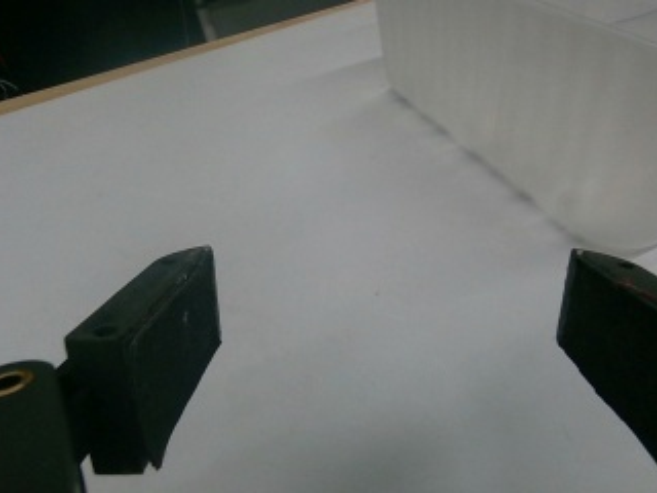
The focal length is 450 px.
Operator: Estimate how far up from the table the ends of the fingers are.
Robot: 6.8 cm.
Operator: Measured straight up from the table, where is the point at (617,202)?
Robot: 3.1 cm.
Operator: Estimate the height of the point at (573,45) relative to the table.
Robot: 8.3 cm.
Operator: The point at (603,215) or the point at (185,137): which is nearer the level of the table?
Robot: The point at (185,137).
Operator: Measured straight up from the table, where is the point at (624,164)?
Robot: 4.9 cm.
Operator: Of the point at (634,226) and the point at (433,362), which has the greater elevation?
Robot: The point at (634,226).
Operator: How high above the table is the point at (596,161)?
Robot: 4.5 cm.
